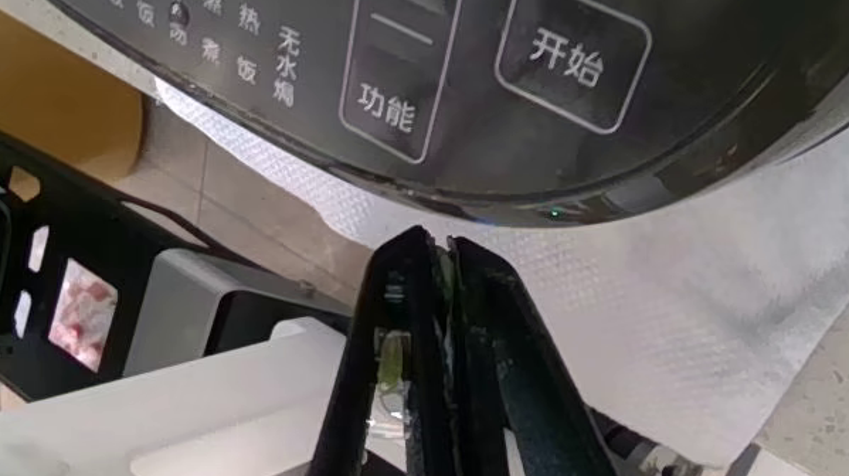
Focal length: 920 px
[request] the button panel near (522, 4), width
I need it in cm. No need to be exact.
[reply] 2 cm
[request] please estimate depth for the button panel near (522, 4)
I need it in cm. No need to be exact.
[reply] Roughly 14 cm from the viewpoint.
